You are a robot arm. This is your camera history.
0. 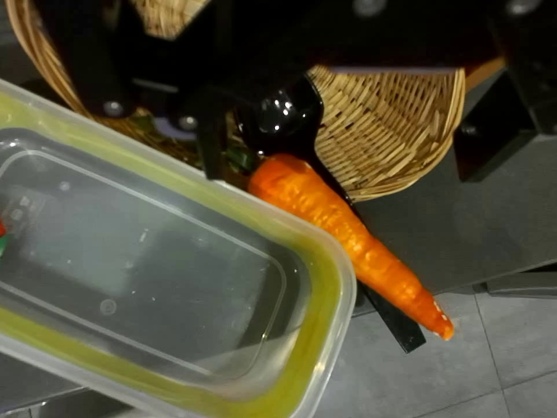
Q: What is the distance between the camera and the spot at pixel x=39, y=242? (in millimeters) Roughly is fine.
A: 286 millimeters
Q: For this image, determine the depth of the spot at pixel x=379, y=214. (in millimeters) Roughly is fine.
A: 381 millimeters
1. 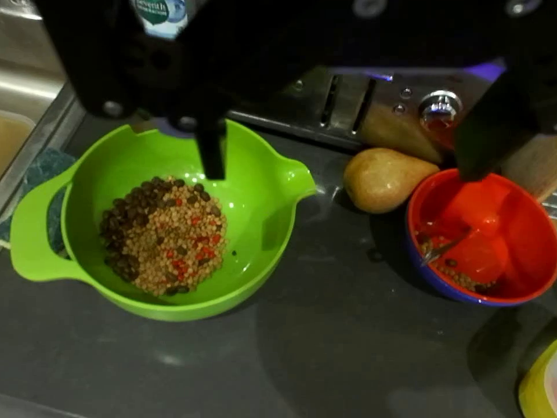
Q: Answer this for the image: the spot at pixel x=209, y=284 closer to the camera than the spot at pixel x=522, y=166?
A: yes
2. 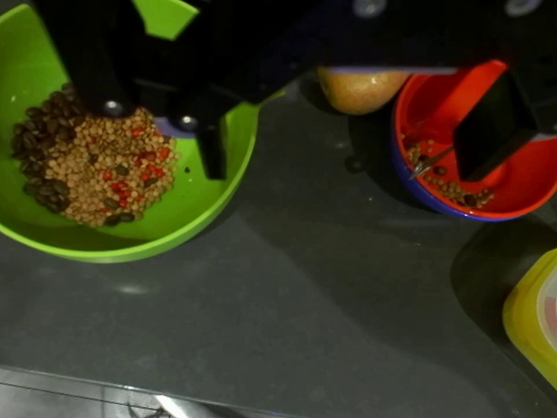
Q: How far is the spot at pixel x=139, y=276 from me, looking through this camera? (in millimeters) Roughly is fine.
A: 331 millimeters
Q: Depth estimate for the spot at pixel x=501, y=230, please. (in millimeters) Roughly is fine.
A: 382 millimeters
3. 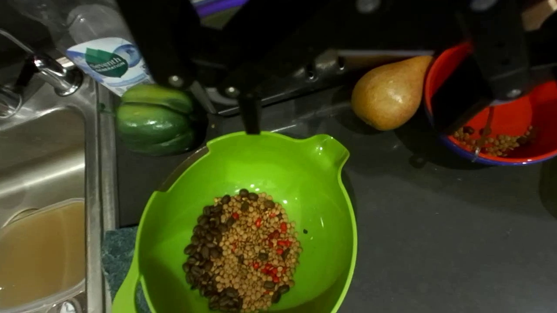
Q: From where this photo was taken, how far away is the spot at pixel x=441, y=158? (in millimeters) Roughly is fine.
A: 299 millimeters
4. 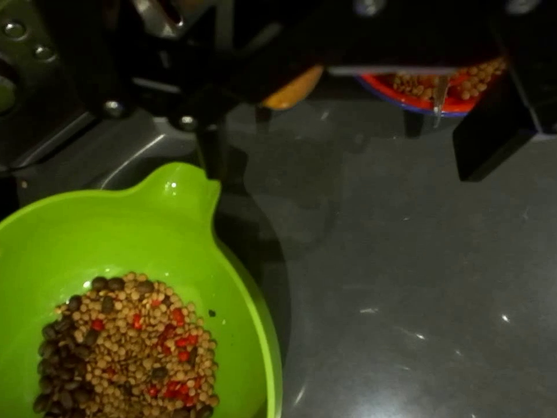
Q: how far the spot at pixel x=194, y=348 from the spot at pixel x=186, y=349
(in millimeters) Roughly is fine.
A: 5 millimeters
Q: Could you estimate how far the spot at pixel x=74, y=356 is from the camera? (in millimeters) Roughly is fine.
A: 272 millimeters
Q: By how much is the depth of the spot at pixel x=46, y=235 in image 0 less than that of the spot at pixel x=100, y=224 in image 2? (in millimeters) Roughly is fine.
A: 43 millimeters
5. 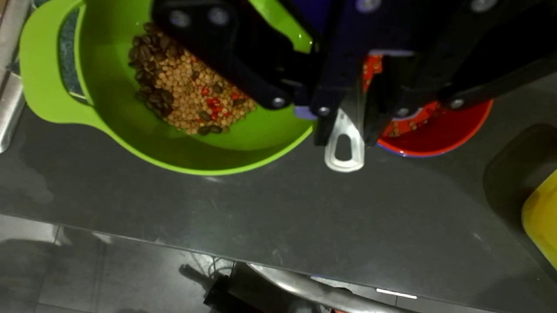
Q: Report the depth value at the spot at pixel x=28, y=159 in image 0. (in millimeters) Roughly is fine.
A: 287 millimeters
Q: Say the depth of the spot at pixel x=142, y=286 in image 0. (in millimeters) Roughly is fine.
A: 298 millimeters
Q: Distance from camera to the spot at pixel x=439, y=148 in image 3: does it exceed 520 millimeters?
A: no
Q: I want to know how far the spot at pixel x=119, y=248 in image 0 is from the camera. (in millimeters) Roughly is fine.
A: 297 millimeters
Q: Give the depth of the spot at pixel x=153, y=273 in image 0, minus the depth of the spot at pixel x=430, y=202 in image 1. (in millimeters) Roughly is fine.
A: -119 millimeters
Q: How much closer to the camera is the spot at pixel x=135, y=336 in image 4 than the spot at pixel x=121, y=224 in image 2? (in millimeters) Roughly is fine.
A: 64 millimeters
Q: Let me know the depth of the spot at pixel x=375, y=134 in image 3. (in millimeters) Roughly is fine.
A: 320 millimeters
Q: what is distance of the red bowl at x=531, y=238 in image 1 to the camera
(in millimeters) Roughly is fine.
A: 404 millimeters
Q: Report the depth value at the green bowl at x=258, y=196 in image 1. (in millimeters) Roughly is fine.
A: 388 millimeters
